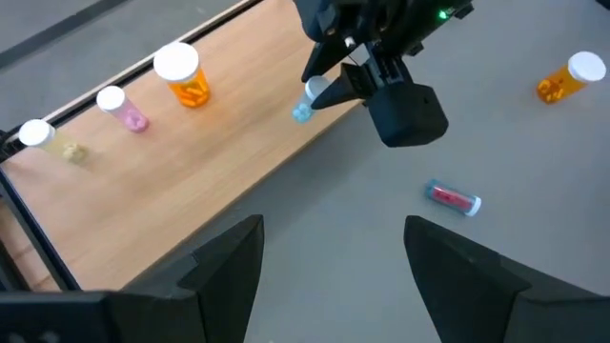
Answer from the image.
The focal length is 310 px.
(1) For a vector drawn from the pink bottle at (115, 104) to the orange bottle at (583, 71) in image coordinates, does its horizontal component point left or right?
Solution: right
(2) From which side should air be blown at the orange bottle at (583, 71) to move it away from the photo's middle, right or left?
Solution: left
